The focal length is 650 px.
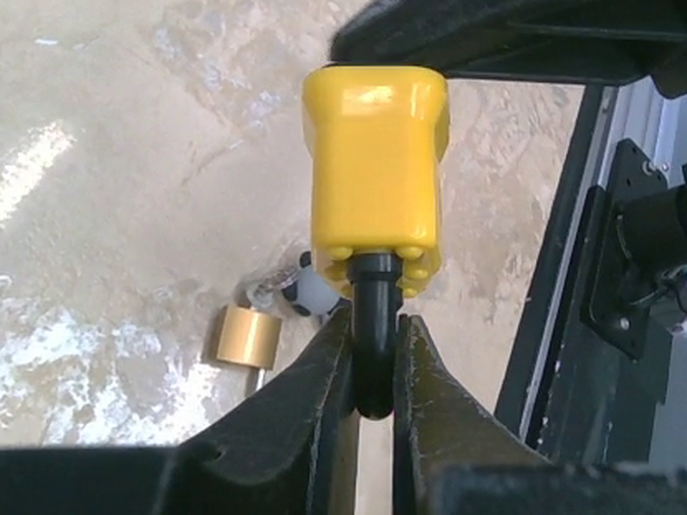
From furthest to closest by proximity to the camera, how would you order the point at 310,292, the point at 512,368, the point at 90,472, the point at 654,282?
the point at 654,282, the point at 512,368, the point at 310,292, the point at 90,472

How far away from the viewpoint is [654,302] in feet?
1.66

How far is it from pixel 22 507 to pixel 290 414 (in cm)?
5.5

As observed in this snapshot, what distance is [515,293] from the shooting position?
1.462 ft

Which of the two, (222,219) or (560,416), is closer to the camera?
(222,219)

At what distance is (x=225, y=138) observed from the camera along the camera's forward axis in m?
0.35

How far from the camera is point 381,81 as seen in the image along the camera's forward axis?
11.7 centimetres

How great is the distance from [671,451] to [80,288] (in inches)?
17.35

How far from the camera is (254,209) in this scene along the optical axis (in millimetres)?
347

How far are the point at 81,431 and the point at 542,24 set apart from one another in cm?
24.2

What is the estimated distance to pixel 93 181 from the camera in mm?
306

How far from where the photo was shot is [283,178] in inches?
14.29

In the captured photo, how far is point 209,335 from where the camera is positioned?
319 mm

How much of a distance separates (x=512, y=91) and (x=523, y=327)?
0.623ft

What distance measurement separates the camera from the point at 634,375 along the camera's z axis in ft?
1.60

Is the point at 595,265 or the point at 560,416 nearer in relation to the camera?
the point at 560,416

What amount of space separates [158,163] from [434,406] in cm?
26.5

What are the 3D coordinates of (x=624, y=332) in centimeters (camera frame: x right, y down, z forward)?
(21.9, 5.8, 48.6)

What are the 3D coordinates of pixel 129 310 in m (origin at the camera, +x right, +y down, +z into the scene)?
(-0.095, 0.023, 0.302)

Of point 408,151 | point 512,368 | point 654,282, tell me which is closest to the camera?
point 408,151

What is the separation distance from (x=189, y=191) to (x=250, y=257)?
4.5cm

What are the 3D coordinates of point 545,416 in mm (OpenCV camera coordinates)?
(136, 107, 428)

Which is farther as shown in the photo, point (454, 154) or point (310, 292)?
point (454, 154)
